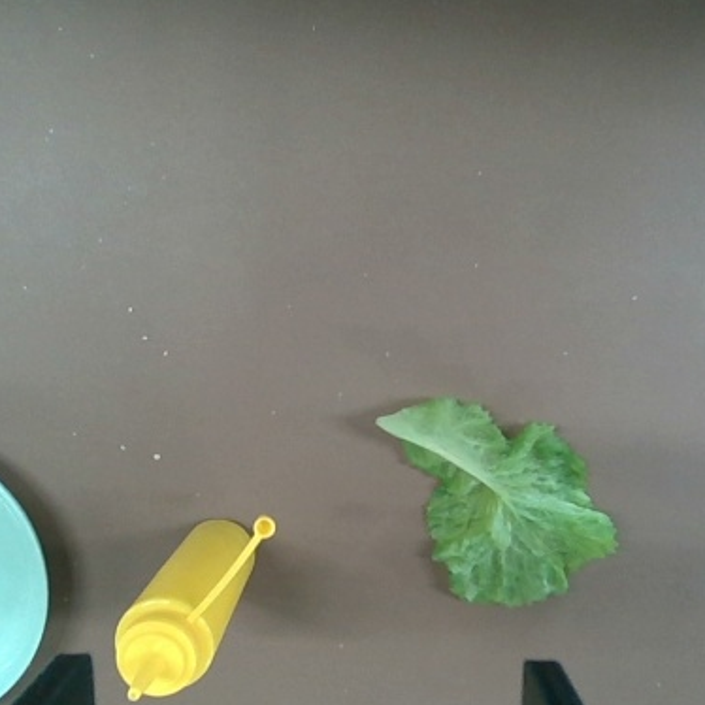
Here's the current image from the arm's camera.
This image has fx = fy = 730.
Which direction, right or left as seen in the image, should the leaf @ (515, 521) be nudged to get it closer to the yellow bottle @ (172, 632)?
left
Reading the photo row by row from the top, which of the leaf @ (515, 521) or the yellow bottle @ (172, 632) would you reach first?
the leaf
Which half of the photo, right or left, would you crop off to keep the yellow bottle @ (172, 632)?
right
